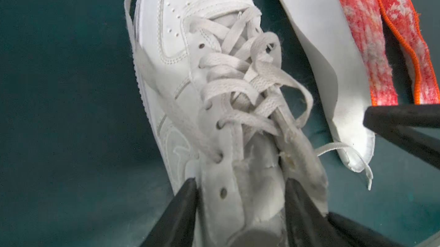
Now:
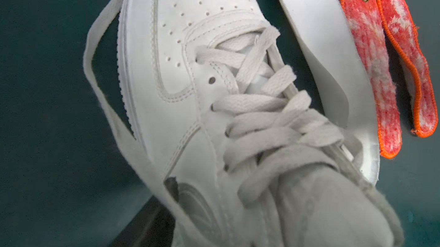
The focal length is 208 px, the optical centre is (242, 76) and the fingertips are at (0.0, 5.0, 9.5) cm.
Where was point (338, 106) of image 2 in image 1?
[330, 84]
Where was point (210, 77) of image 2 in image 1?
[200, 43]
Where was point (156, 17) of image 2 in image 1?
out of view
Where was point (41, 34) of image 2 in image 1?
[79, 16]
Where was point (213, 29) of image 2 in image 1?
[206, 8]
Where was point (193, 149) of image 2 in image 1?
[183, 98]
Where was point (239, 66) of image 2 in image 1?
[224, 37]
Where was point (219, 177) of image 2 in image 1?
[200, 114]
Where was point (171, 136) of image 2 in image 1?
[167, 89]
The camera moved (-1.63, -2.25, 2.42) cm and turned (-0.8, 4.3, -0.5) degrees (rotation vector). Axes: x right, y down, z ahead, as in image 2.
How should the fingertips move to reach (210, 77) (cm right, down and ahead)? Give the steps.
Same point in image 1: (200, 43)
Lens distortion: small, but non-square pixels can throw off triangulation
Depth by eye ≈ 10.5 cm
Right of the camera = (x - centre x) · depth / focal length = (210 - 242) · 10.5 / 208 = -1.6 cm
Down from the camera = (y - centre y) · depth / focal length = (77 - 76) · 10.5 / 208 = 0.1 cm
Offset = (right, down, depth) - fingertips = (-1.6, 0.1, 10.5) - (0.0, 5.0, 9.5) = (-1.6, -4.9, 1.0) cm
Between the fingers? no
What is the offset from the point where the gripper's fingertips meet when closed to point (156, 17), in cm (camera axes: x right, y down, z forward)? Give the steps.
Same point in image 1: out of view, so can't triangulate
Depth by eye ≈ 11.7 cm
Right of the camera ≈ -4.8 cm
Down from the camera ≈ -3.1 cm
Offset = (right, down, depth) - fingertips = (-4.8, -3.1, 11.7) - (0.0, 5.0, 9.5) = (-4.8, -8.1, 2.2) cm
Between the fingers? no
